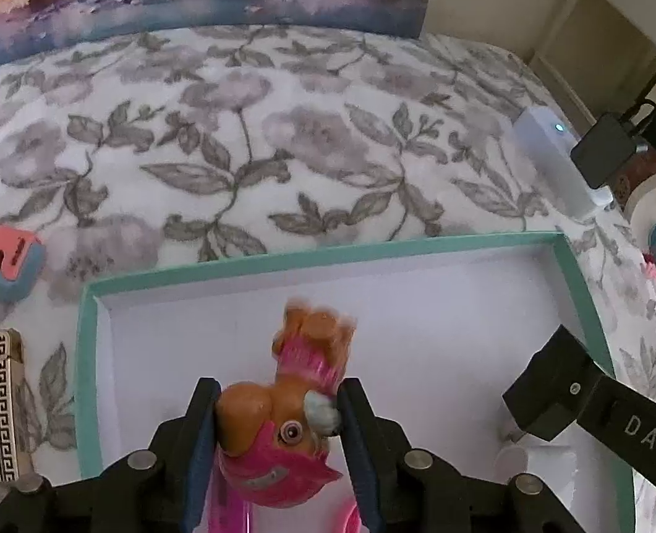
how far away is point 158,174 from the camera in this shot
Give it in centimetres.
21.6 cm
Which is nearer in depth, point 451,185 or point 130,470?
point 130,470
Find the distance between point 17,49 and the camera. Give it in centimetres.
24.7 cm
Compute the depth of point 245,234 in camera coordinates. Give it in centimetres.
21.0 cm
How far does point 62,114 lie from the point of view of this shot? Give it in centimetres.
22.7 cm
